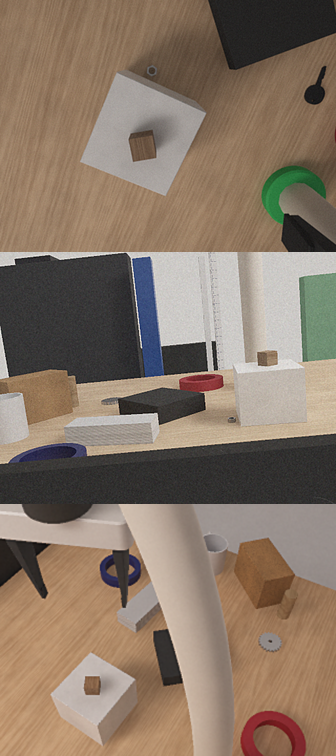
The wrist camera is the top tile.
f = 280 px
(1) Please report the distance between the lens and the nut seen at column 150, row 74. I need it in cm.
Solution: It's 37.5 cm away.
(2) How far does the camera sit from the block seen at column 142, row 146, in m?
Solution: I'd estimate 0.284 m.
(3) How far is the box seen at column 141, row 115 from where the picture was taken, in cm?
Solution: Roughly 30.1 cm from the viewpoint.
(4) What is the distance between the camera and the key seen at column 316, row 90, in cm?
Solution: 39.2 cm from the camera.
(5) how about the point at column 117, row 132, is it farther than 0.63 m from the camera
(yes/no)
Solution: No
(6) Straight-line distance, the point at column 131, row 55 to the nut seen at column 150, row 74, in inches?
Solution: Somewhere around 1.4 in.
